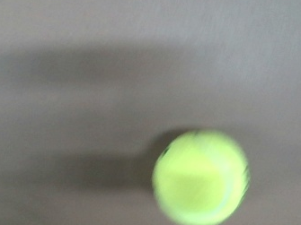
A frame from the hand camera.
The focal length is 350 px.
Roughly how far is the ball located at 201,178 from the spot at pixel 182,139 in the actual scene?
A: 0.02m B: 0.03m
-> B
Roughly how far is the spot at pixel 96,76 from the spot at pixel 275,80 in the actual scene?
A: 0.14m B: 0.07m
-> A
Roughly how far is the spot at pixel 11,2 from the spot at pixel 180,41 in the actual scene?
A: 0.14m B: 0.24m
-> A
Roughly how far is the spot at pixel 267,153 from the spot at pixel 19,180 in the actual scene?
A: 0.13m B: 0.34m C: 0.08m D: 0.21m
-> D
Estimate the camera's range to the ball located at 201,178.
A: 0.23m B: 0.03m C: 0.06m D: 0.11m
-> A
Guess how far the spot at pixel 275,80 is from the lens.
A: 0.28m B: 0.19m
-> A
